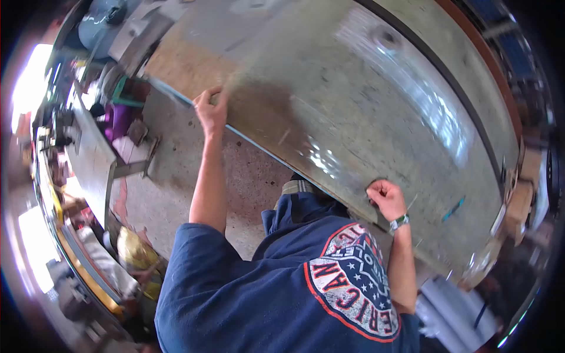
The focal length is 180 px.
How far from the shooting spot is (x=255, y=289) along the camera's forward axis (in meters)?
0.188

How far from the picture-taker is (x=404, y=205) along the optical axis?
36.6 centimetres

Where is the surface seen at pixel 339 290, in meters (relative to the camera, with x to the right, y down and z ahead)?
(0.068, 0.147, 0.187)

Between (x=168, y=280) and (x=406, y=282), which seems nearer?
(x=168, y=280)

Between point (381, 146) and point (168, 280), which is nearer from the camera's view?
point (168, 280)

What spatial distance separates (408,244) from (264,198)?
109.3 centimetres

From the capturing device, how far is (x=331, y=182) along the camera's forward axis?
0.458 m

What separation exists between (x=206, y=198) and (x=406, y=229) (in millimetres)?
456

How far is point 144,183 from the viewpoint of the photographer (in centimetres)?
137.0

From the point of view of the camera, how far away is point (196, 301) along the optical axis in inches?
5.68

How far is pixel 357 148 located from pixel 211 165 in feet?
1.169

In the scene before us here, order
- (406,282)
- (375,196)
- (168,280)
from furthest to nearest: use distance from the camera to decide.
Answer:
(375,196), (406,282), (168,280)

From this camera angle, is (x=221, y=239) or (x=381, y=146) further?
(x=381, y=146)

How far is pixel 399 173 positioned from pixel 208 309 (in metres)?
0.533

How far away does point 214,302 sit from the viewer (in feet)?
0.498

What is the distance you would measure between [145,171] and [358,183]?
67.94 inches

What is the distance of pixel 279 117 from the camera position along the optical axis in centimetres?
42.7

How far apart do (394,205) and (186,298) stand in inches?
17.08

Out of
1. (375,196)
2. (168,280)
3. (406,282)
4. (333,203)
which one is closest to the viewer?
(168,280)

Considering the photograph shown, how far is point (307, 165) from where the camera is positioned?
450 mm

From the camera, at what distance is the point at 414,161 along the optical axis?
44.0 cm

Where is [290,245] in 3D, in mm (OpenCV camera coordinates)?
(10, 140, 334)

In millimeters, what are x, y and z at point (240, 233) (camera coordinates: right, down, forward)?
(-373, 489, 1398)
